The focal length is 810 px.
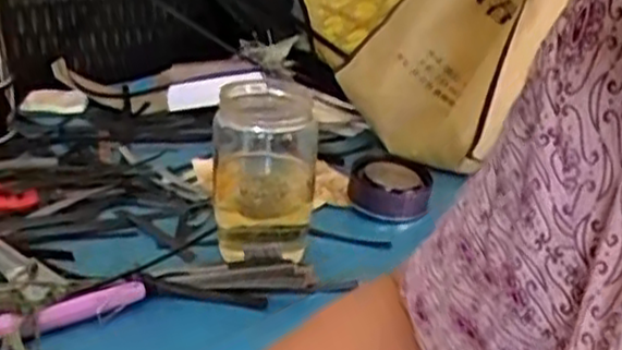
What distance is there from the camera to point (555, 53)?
249 millimetres

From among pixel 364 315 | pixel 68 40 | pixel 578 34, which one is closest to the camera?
pixel 578 34

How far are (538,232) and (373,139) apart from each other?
73.4cm

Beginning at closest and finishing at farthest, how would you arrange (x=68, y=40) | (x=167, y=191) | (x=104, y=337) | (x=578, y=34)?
1. (x=578, y=34)
2. (x=104, y=337)
3. (x=167, y=191)
4. (x=68, y=40)

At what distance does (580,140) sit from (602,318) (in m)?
0.055

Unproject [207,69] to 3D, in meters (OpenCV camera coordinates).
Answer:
(-0.139, -0.142, 1.089)

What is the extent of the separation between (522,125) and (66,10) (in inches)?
34.67

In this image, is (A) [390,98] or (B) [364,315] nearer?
(B) [364,315]

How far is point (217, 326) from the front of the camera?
55.5 cm

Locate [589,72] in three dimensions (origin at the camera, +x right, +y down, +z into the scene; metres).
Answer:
(0.084, -0.031, 0.241)

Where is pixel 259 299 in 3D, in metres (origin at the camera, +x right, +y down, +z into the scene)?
(-0.037, 0.091, 0.590)

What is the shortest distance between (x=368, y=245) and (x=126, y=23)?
57.7 cm

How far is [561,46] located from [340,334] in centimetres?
18.8

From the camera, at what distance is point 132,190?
78.2cm

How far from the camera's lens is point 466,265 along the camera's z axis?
0.337 m

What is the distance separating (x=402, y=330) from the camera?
1.305ft

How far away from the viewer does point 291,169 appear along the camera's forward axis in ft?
2.011

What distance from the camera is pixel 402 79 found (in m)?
0.932

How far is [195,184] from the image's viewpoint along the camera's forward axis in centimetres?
80.1

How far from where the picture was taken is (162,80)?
3.504 feet

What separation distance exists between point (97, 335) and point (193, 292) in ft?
0.258

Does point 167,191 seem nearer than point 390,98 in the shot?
Yes
